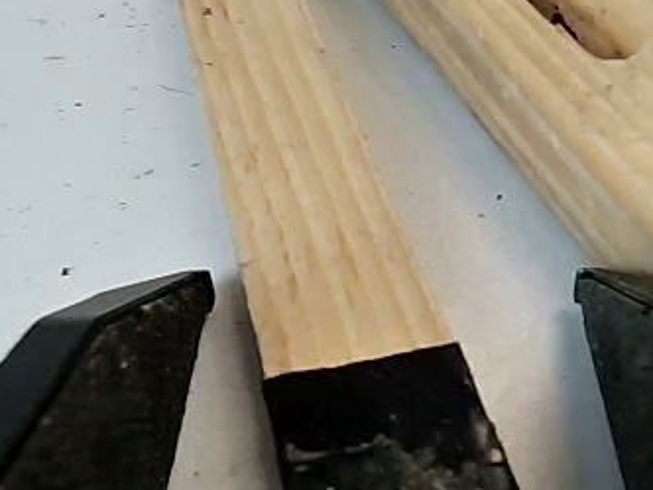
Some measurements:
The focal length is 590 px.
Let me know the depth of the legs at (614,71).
The distance between the camera and the legs at (614,71) comes out to 9.8cm.
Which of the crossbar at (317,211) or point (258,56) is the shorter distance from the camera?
Comparing the crossbar at (317,211) with point (258,56), the nearer to the camera is the crossbar at (317,211).
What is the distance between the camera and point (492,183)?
The image puts point (492,183) at a depth of 11.6cm.
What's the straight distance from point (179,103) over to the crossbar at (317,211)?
The vector from point (179,103) to the crossbar at (317,211) has a length of 5.0cm.
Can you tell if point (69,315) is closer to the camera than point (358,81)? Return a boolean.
true
